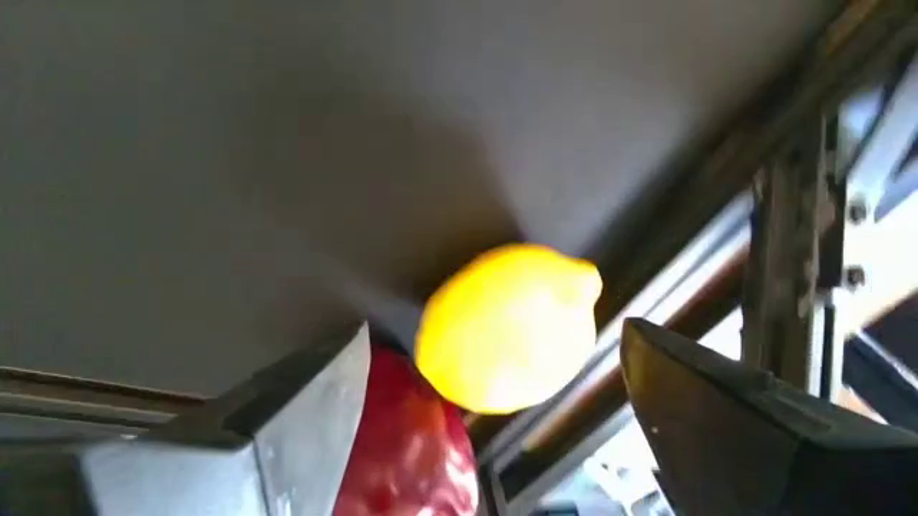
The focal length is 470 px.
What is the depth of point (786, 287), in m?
0.149
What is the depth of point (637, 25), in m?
0.141
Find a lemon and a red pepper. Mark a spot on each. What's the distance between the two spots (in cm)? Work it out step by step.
Lemon: pixel (505, 338), depth ≈ 15.7 cm
Red pepper: pixel (409, 473), depth ≈ 15.2 cm
Gap in the image plane ≈ 5.4 cm
Depth gap = 15.7 - 15.2 = 0.5 cm
Total distance = sqrt(gap in the image plane^2 + depth gap^2) = sqrt(5.4^2 + 0.5^2) = 5.4 cm
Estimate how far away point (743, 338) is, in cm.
16.1
